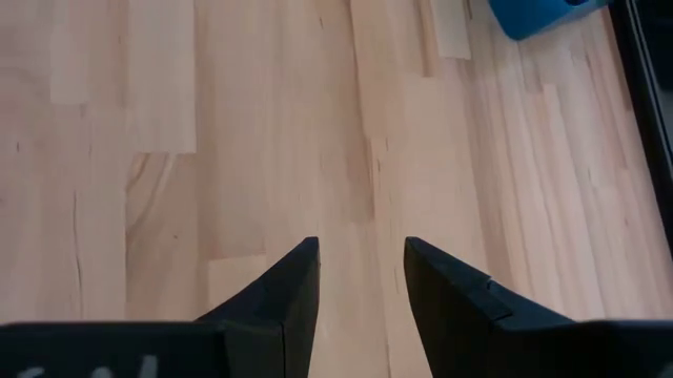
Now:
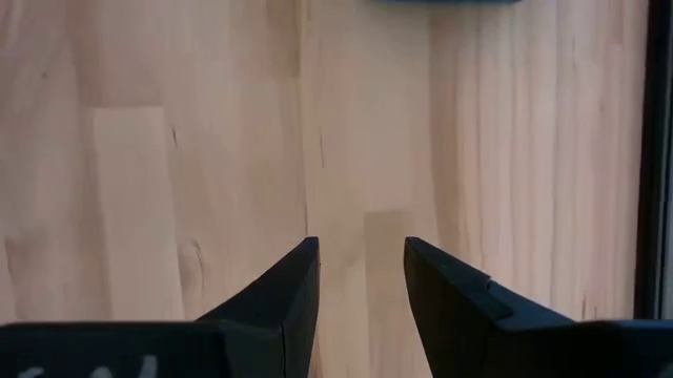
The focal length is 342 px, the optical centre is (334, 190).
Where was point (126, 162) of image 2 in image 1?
hidden
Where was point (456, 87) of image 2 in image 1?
[501, 218]
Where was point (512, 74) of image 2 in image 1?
[545, 202]
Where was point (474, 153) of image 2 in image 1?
[526, 276]
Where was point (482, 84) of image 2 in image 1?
[522, 213]
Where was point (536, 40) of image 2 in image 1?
[559, 173]
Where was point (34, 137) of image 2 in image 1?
[164, 291]
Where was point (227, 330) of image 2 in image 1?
on the gripper
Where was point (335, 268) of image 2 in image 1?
out of view
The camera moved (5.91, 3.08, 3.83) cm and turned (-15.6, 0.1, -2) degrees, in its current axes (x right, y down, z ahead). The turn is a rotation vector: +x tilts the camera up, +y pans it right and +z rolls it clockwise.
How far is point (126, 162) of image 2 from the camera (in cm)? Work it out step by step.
In image 1: hidden, so can't triangulate
Depth by eye ≈ 21.1 cm
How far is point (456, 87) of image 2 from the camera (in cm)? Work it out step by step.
In image 1: (501, 218)
Lens distortion: small
With the camera's turn undone = (501, 218) rotated by (15.6, -0.1, 2) degrees = (503, 130)
Shift in x = 503 - 456 = 47 px
Pixels from centre = 503 - 334 = 169 px
Depth = (focal length × move right - pixels from centre × move ahead) / shift = (342 × 5.91 - 169 × 3.83) / 47 = (2021.22 - 647.27) / 47 = 1373.95 / 47 = 29.2 cm
